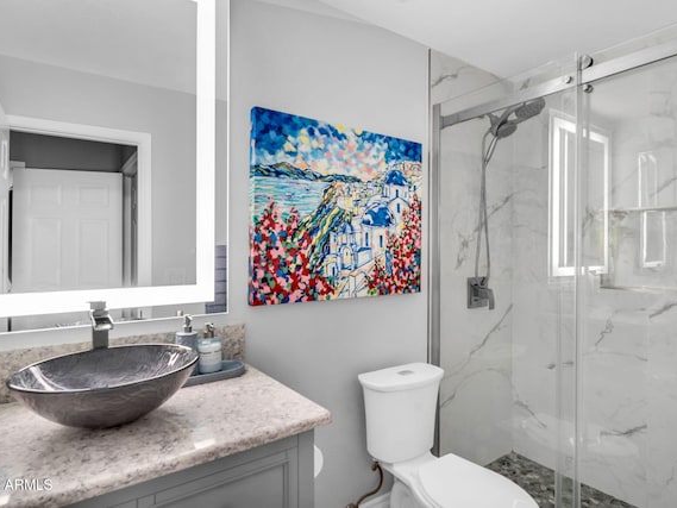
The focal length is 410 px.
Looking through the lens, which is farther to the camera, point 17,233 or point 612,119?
point 612,119

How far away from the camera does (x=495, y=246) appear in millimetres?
1969

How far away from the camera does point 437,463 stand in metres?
1.64

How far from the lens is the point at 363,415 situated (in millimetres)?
1948

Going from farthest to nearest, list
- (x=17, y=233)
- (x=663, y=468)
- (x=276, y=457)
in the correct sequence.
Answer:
(x=663, y=468) > (x=17, y=233) > (x=276, y=457)

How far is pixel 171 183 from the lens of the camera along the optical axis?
1.48 m

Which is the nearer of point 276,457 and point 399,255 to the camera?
point 276,457

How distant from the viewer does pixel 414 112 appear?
2.13m

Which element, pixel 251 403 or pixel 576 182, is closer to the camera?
pixel 251 403

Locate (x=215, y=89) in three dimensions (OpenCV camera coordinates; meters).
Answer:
(-0.46, -0.61, 1.53)

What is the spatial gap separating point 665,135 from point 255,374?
1832 mm

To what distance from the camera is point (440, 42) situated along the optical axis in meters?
2.11

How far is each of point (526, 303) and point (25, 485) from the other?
5.97ft

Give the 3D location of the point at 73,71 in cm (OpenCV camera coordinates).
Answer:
(-83, -57, 130)

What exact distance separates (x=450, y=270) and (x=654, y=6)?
146cm

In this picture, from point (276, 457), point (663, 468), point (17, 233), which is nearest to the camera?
point (276, 457)

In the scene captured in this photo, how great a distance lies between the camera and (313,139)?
174cm

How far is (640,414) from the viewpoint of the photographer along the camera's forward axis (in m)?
1.67

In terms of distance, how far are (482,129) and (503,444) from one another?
5.02 ft

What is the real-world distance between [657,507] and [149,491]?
1.98 meters

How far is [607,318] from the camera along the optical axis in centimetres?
173

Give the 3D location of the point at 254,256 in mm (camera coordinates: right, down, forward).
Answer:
(-326, 9, 1590)

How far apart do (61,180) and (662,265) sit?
2206 millimetres
